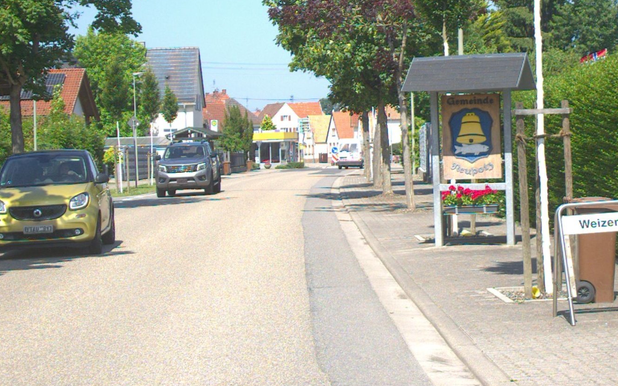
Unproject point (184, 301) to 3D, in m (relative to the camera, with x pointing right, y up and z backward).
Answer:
(-1.23, -1.06, -15.73)

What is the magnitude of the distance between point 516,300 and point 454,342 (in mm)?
2493

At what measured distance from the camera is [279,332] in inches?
516

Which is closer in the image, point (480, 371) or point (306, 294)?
point (480, 371)

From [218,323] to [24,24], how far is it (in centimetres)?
2553

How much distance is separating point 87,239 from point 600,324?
11252mm

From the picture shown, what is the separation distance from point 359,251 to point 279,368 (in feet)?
39.0

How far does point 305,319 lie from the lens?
14200mm

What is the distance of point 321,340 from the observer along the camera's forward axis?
12.6 meters

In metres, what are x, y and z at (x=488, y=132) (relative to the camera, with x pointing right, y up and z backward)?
(2.51, 0.84, -22.37)

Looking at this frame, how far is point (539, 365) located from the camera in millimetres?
10886

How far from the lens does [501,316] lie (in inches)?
550

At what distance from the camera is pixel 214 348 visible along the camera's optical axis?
12.0 meters

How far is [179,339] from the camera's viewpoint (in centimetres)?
1268

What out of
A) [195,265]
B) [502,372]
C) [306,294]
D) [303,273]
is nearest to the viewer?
[502,372]

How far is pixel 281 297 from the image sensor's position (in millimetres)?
16182

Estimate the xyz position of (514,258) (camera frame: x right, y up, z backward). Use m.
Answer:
(2.57, -0.81, -20.02)

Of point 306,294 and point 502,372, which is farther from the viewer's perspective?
point 306,294

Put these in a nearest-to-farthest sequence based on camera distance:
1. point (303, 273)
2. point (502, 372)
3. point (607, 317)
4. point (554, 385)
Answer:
point (554, 385) < point (502, 372) < point (607, 317) < point (303, 273)

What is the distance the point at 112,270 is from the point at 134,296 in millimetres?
3371

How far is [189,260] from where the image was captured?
834 inches

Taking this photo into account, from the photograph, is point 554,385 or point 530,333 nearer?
point 554,385

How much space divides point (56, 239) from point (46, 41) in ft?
63.5
